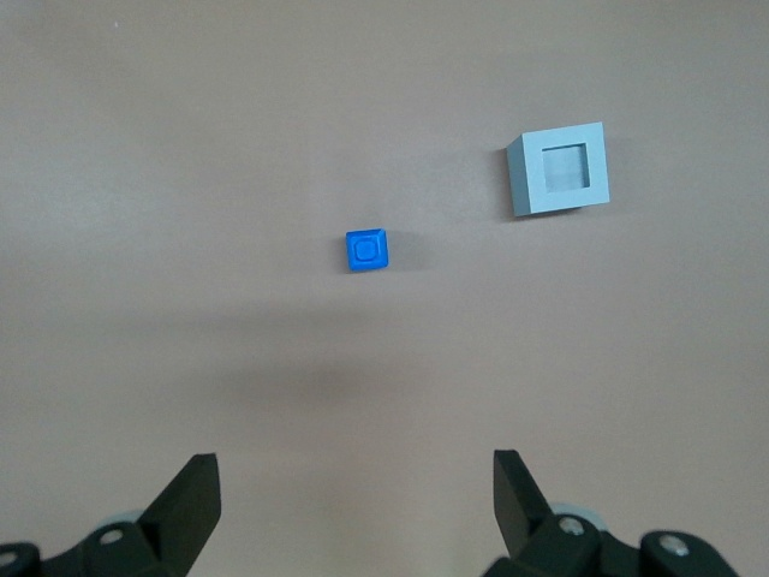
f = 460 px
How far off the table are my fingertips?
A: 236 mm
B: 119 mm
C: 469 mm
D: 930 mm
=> C
